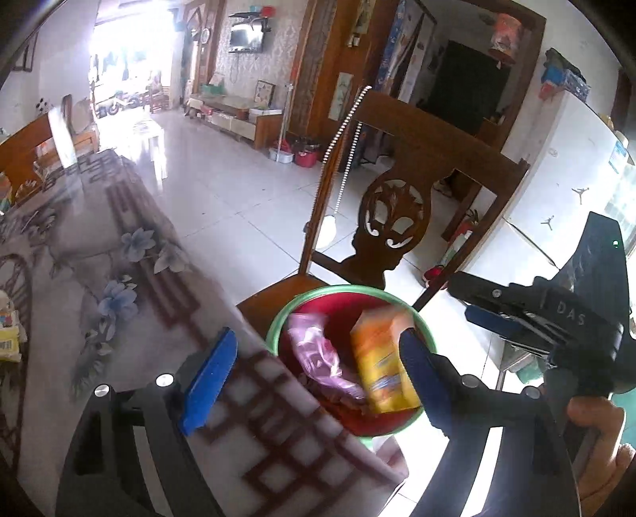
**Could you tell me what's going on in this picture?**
A gripper with blue-tipped jaws is held near a table covered with a floral cloth, above a red and green bin containing a purple packet and a yellow packet, with a carved wooden chair behind it.

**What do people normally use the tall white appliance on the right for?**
It looks like a refrigerator, which is used to keep food and drinks cold.

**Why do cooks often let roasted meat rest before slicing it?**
Resting helps the meat hold on to its juices when it is cut.

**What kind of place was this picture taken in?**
It was taken inside a home with a shiny pale tiled floor and a dining table.

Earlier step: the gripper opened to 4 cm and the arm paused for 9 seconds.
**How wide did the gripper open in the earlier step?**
It opened to 4 cm.

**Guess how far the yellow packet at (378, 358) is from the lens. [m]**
The depth at the yellow packet at (378, 358) is 0.29m.

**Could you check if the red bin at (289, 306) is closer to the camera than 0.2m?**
No

